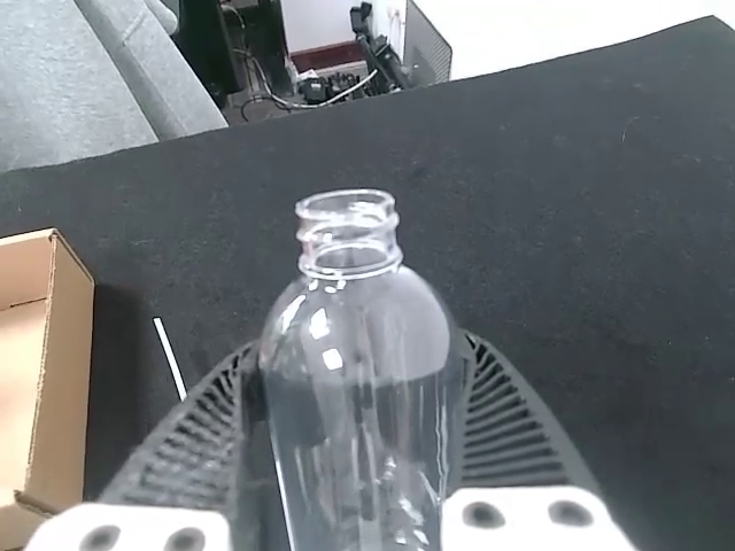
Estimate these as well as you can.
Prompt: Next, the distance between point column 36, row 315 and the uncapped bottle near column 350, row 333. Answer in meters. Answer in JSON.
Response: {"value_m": 0.288}

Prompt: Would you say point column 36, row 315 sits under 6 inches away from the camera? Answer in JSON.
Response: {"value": false}

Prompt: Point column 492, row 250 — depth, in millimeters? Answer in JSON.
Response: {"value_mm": 307}

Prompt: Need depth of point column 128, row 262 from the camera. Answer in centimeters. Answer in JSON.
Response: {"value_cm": 33.4}

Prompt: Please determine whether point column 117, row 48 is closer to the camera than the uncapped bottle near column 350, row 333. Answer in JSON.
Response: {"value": false}

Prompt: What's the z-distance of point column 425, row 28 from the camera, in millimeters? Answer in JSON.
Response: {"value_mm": 1052}

